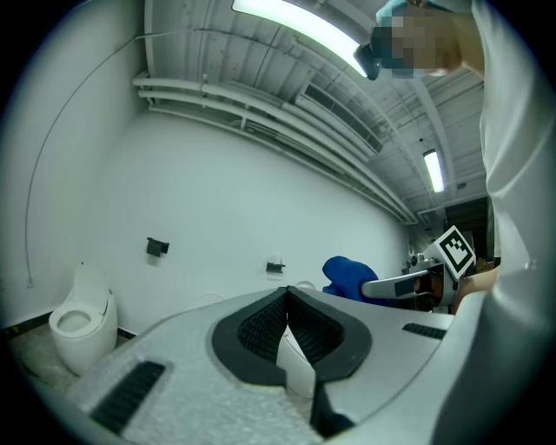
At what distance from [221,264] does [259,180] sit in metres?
0.958

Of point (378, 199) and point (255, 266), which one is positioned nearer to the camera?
point (255, 266)

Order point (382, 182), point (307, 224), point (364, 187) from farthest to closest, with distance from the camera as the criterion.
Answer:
point (364, 187), point (382, 182), point (307, 224)

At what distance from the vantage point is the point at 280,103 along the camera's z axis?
1069 millimetres

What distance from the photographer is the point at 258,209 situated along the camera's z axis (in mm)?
1356

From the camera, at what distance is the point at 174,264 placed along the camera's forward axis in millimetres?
937

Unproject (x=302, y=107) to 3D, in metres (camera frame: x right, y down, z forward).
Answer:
(0.228, -1.177, 1.079)

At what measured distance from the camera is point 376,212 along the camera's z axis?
2.375m

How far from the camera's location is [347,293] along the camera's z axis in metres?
0.186

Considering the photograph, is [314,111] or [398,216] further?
[398,216]

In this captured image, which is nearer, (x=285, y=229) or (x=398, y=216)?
(x=285, y=229)

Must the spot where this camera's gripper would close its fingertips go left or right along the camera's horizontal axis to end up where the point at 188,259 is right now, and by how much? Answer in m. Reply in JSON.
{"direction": "left", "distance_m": 0.817}

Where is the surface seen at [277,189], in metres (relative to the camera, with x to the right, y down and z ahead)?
(-0.033, -0.384, 1.489)

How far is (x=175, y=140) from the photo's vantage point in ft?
3.472

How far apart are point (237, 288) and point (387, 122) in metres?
2.418

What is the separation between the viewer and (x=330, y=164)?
174.4 cm

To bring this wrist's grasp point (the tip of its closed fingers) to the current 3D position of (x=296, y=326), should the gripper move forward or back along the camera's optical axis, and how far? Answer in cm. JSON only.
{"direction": "back", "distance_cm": 2.3}

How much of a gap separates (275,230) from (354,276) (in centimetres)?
121.7

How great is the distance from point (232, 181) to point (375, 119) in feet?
5.791

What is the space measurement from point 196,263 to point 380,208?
334.6cm

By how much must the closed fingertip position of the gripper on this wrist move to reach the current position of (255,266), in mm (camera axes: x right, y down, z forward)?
(-250, 383, 1135)

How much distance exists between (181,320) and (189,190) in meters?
1.362

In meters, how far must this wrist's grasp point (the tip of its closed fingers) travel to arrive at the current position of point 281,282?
1.346

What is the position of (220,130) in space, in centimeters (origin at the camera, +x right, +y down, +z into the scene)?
(-71.3, -108.5, 129.1)

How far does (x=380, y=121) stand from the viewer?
1060 millimetres

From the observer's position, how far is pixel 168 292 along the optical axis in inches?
33.88

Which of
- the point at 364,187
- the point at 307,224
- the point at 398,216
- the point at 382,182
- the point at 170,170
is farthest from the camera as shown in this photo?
the point at 398,216
